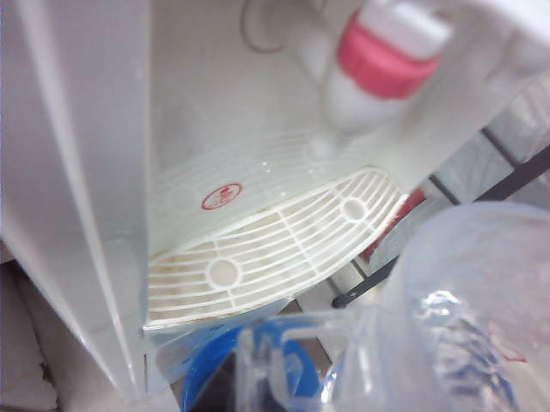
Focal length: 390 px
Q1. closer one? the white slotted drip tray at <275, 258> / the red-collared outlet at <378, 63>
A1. The red-collared outlet

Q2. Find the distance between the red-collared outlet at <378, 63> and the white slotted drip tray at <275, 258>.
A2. 8.0 inches

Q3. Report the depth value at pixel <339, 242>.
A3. 11.8 inches

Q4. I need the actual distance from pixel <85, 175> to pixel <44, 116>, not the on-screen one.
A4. 0.8 inches

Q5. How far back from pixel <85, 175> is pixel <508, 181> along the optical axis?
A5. 15.1 inches

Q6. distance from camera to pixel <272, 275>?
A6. 10.8 inches

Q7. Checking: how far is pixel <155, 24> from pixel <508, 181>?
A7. 18.6 inches

